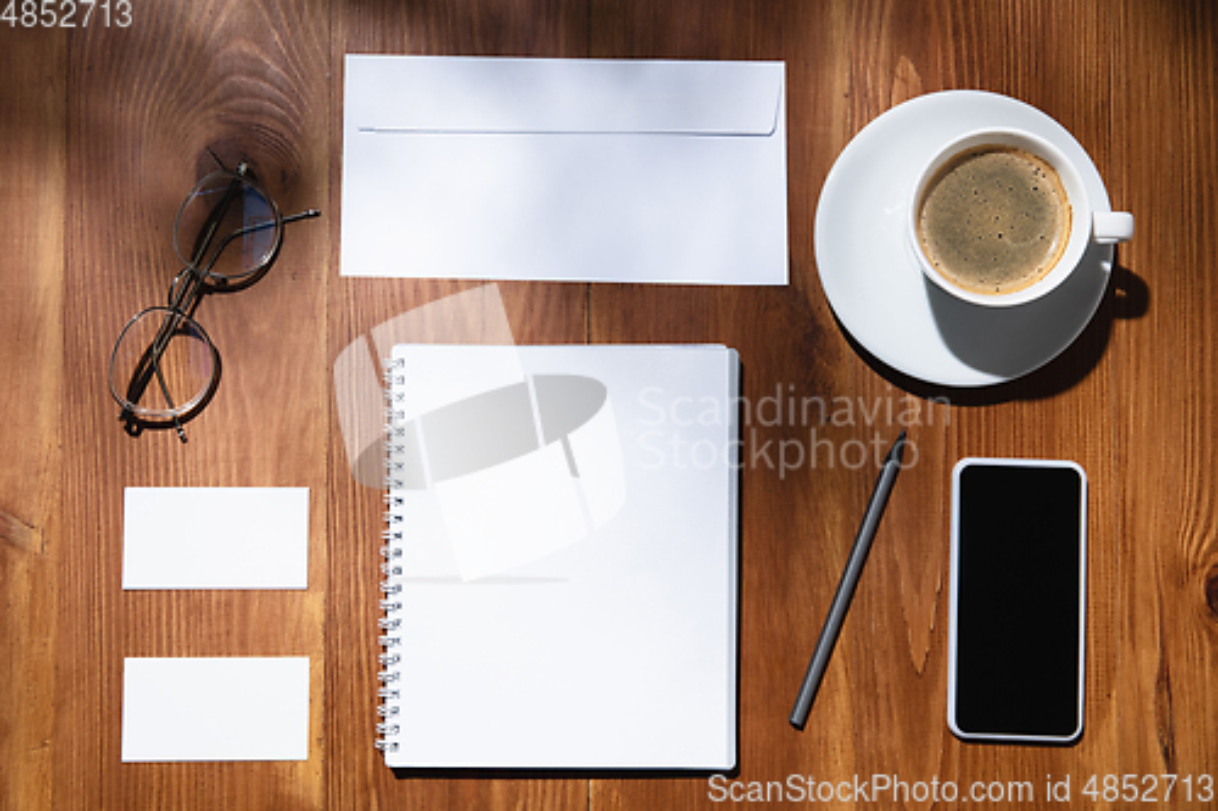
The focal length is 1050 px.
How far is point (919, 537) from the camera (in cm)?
53.0
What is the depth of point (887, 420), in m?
0.531
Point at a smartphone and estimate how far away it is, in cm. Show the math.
Location: (1017, 600)
Edge pixels: (1017, 741), (1019, 461)
Span in pixels = √((1019 - 1017)² + (741 - 461)²) = 280 px
Actual span ≈ 13.9 cm
Depth = focal length × actual span / span in pixels = 1050 × 13.9 / 280 = 52.1 cm
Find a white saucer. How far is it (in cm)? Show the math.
Location: (892, 266)
Edge pixels: (868, 125), (1012, 378)
Span in pixels = √((1012 - 868)² + (378 - 125)²) = 291 px
Actual span ≈ 14.3 cm
Depth = focal length × actual span / span in pixels = 1050 × 14.3 / 291 = 51.6 cm
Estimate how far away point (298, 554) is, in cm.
52.5
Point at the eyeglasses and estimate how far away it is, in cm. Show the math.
Location: (171, 330)
Edge pixels: (132, 434), (252, 179)
Span in pixels = √((252 - 132)² + (434 - 179)²) = 282 px
Actual span ≈ 14.2 cm
Depth = focal length × actual span / span in pixels = 1050 × 14.2 / 282 = 52.9 cm
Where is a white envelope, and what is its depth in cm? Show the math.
Location: (566, 171)
Edge pixels: (347, 166), (785, 176)
Span in pixels = √((785 - 347)² + (176 - 166)²) = 438 px
Actual span ≈ 22.0 cm
Depth = focal length × actual span / span in pixels = 1050 × 22.0 / 438 = 52.7 cm
